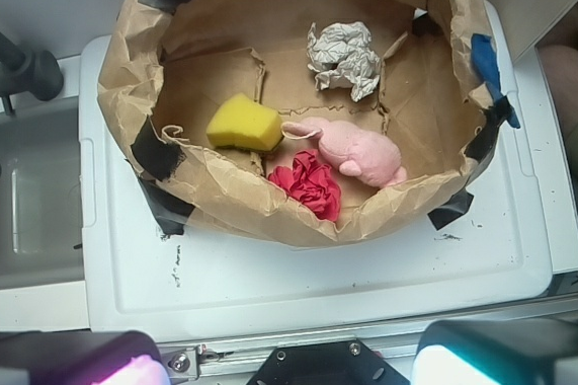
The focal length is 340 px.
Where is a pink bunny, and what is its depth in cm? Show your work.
Location: (355, 151)
Edges: (283, 123), (406, 172)
Size in the image = sqrt((406 - 283)**2 + (172 - 123)**2) = 132 px
Actual size ~ 10.3 cm
Distance = focal length * actual size / size in the image = 340 * 10.3 / 132 = 26.5 cm
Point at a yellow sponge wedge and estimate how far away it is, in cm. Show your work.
Location: (243, 124)
Edges: (243, 148), (247, 97)
Size in the image = sqrt((247 - 243)**2 + (148 - 97)**2) = 51 px
Actual size ~ 4.1 cm
Distance = focal length * actual size / size in the image = 340 * 4.1 / 51 = 27.3 cm
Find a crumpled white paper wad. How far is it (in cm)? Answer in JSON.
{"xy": [344, 56], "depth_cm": 25.9}
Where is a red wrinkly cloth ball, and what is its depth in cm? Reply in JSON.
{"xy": [309, 183], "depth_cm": 26.1}
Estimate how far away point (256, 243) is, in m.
0.295
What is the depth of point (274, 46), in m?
0.306
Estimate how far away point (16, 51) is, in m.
0.283
